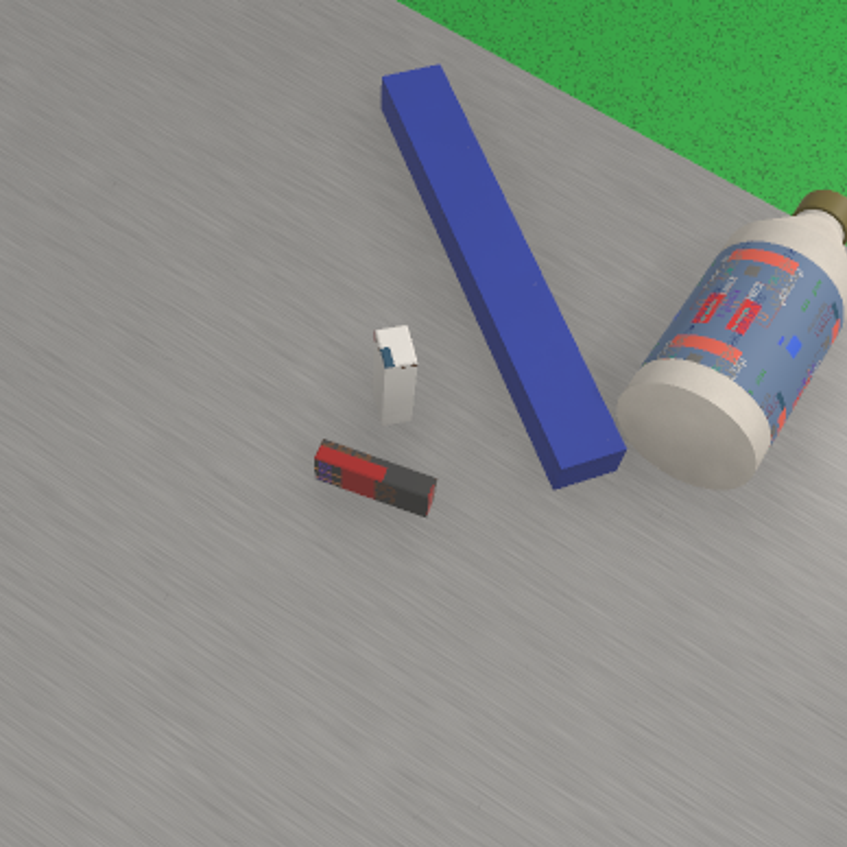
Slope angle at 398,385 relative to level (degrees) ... 90
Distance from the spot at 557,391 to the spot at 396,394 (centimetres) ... 8
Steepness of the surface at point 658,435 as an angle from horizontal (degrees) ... 90
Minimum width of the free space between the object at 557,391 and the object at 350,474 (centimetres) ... 5
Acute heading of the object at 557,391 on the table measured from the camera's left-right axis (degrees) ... 70
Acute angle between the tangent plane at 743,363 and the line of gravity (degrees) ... 82
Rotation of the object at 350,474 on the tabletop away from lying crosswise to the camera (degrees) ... 20
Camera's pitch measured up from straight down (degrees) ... 29
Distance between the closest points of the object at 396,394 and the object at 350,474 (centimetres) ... 3
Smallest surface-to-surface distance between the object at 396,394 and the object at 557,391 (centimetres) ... 5
